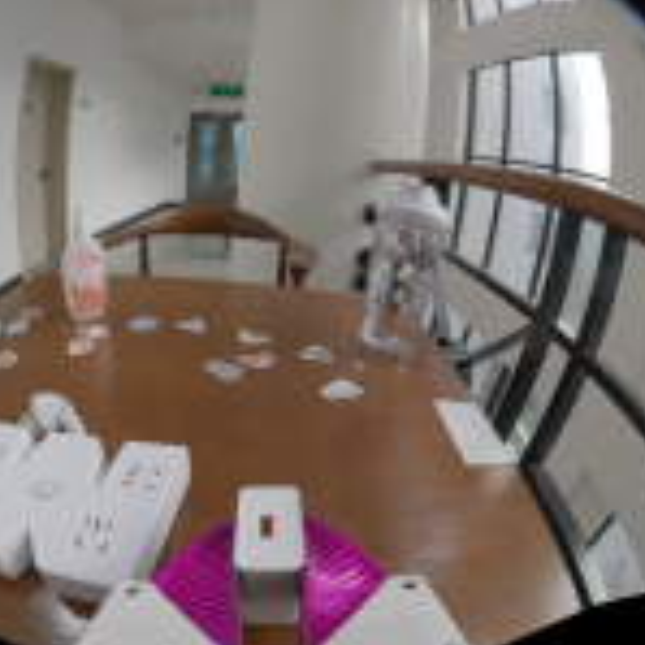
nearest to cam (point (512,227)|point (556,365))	Point (556,365)
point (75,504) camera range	0.16 metres
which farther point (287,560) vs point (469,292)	Point (469,292)
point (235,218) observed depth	1.10 metres
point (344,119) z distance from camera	1.33 metres
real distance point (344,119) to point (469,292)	4.08 metres
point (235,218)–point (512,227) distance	4.94 metres
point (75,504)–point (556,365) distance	3.47 metres
